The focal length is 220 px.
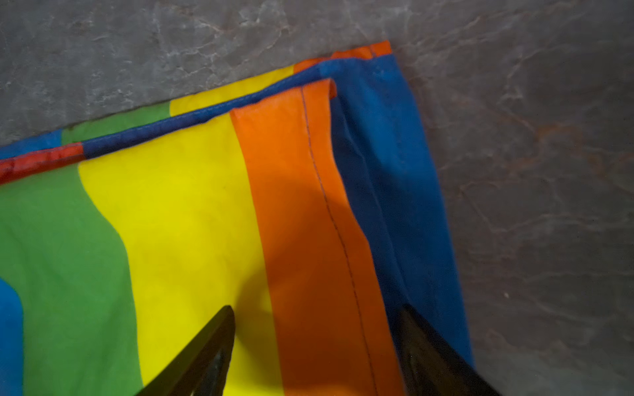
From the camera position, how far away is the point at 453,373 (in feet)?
0.199

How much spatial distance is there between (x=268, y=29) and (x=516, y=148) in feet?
0.427

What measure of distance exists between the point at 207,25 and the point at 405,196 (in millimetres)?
135

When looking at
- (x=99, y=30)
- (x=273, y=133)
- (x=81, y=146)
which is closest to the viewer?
(x=273, y=133)

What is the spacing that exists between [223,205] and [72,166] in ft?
0.237

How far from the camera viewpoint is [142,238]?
9.6 cm

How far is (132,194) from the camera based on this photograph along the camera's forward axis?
0.310 feet

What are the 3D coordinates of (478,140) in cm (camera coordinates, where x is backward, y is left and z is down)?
(-9.9, -7.3, -2.2)

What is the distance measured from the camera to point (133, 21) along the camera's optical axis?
0.132m

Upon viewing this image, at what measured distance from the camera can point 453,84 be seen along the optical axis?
4.00 inches

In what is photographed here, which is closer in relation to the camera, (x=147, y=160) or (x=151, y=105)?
(x=147, y=160)

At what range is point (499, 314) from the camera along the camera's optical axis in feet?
0.308

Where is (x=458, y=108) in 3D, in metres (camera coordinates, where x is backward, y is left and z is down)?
(-0.101, -0.066, -0.036)

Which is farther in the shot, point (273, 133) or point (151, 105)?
point (151, 105)

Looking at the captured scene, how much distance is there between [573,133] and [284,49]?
134 millimetres

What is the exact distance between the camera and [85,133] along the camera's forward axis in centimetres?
12.9

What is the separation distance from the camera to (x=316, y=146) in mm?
84
